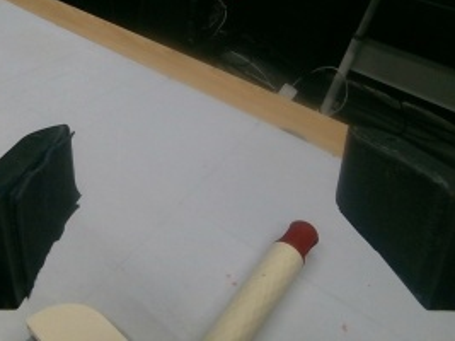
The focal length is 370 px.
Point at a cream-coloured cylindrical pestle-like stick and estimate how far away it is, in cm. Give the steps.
Location: (261, 292)
Endpoints: (249, 276), (280, 297)
Span in the image = √((280 − 249)² + (297 − 276)²) = 37 px
Real span ≈ 2.1 cm
Distance = focal length × real span / span in the image = 370 × 2.1 / 37 = 21.0 cm
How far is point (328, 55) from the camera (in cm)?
160.6
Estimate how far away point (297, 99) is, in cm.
169.9
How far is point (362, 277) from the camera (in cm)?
25.7
